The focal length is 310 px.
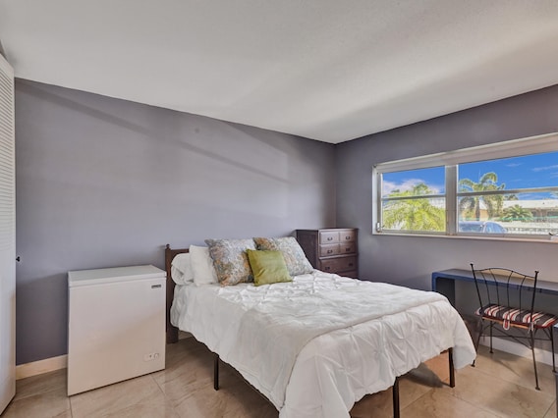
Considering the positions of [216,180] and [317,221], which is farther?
[317,221]

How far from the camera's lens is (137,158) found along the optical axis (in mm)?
2955

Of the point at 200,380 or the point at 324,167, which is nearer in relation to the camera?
the point at 200,380

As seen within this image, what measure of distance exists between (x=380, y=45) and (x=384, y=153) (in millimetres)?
2203

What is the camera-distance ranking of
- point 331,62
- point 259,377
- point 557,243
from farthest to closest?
point 557,243 > point 331,62 > point 259,377

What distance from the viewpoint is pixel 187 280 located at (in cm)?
292

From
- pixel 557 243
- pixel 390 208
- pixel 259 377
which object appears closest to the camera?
pixel 259 377

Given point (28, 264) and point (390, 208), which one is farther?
point (390, 208)

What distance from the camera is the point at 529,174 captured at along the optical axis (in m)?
2.99

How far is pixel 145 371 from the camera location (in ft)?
8.02

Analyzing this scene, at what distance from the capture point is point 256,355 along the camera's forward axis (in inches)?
71.0

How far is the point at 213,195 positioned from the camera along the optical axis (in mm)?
3457

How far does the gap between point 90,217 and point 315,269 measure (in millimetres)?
2488

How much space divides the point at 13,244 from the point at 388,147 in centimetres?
401

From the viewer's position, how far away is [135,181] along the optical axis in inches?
116

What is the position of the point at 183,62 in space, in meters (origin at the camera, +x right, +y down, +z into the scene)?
(-0.71, -1.08, 2.21)

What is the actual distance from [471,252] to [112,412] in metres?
3.48

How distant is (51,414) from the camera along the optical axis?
195cm

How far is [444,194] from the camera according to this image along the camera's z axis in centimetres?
360

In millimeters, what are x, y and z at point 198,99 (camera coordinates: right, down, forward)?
(-778, -1060, 2918)

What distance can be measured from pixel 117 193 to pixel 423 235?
338cm

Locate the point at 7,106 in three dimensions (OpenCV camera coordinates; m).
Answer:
(-1.88, -0.71, 2.03)

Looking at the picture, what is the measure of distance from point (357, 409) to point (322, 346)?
812mm
